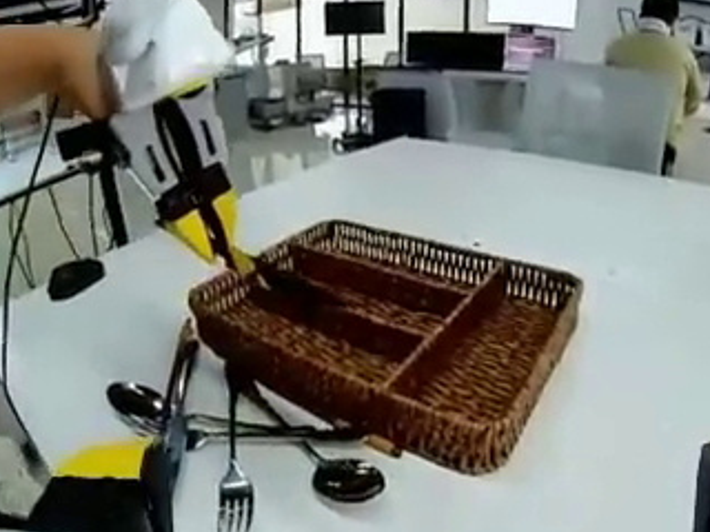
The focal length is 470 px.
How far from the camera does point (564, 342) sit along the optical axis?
1.416ft

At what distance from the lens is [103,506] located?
0.241 feet

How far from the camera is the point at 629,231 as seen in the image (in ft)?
2.330

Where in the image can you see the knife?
(265, 269)

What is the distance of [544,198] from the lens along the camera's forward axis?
0.866m

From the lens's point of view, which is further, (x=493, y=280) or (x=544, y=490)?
(x=493, y=280)

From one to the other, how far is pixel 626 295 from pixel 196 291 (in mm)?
527

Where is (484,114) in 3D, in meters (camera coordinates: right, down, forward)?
(0.583, -0.697, 2.009)

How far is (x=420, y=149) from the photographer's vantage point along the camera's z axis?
124.9 centimetres

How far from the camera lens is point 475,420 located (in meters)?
0.362

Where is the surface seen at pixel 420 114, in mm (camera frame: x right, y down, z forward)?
(653, -1571, 4639)

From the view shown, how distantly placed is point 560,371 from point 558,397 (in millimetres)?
41

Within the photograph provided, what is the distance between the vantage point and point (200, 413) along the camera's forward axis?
0.390 meters

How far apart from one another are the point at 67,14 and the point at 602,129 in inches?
289.50

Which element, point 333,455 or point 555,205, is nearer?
point 333,455

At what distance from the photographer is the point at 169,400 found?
1.307 feet

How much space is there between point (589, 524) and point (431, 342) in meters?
0.201

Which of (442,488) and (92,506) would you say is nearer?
(92,506)
